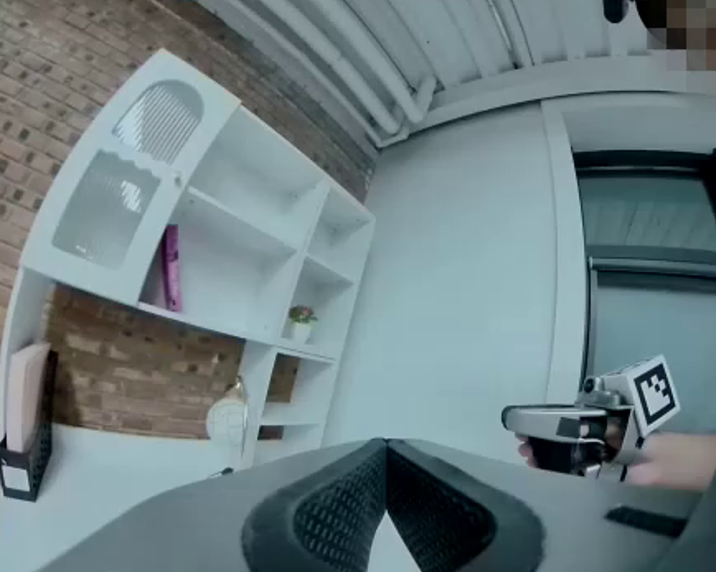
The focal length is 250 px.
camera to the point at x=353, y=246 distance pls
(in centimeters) 117.3 centimeters.
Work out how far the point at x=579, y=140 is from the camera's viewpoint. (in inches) 42.9 inches.
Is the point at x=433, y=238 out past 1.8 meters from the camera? Nope.
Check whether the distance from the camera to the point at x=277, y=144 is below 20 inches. Nope.
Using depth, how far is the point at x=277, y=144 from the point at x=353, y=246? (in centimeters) 53.8 centimeters.
